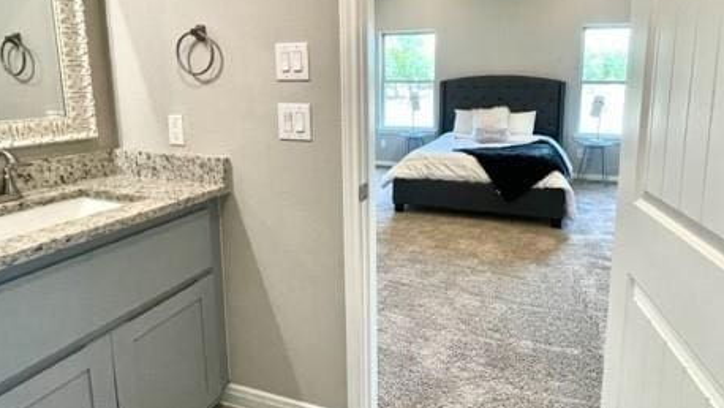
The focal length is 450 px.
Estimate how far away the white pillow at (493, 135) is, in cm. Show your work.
Edge pixels: (473, 135), (509, 137)
True span ≈ 38.0 cm
Span in the image = √((509 - 473)² + (137 - 135)²) = 36 px
Depth = focal length · true span / span in the image = 450 · 38.0 / 36 = 475.0 cm
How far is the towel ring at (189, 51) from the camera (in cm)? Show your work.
Edge pixels: (182, 33), (215, 79)
True span ≈ 20.1 cm
Span in the image = √((215 - 182)² + (79 - 33)²) = 57 px
Depth = focal length · true span / span in the image = 450 · 20.1 / 57 = 158.7 cm
